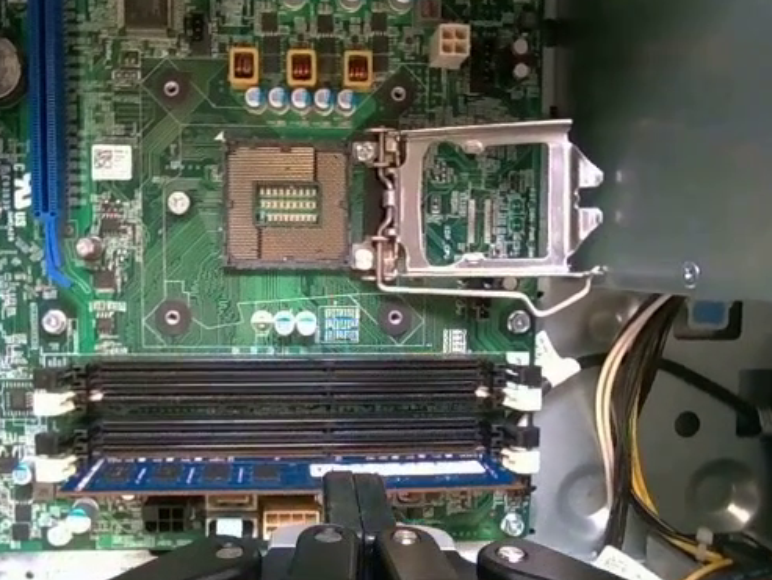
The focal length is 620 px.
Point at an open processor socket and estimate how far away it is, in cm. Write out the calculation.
Position in the image: (279, 203)
Opposite edges: (287, 145), (287, 268)
Size in pixels = 268 − 145 = 123 px
Physical size ≈ 4.1 cm
Depth = focal length × physical size / size in pixels = 620 × 4.1 / 123 = 20.7 cm
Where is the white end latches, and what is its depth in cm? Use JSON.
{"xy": [523, 460], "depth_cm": 19.9}
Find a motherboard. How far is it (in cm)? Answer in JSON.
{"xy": [201, 278], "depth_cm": 20.7}
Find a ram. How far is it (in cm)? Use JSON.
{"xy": [279, 472], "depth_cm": 19.0}
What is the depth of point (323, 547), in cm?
11.0
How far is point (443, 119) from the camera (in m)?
0.208
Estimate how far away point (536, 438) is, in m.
0.200
